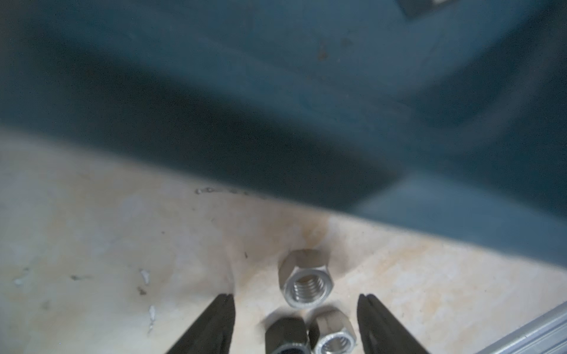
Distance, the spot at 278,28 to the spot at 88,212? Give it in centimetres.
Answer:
About 9.4cm
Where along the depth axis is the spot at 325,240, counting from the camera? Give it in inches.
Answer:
About 3.9in
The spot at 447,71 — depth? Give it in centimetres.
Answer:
About 7.3cm
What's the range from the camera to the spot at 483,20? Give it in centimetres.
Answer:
About 7.0cm
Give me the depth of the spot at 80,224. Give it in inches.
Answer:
About 3.0in
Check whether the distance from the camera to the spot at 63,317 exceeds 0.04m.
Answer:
Yes
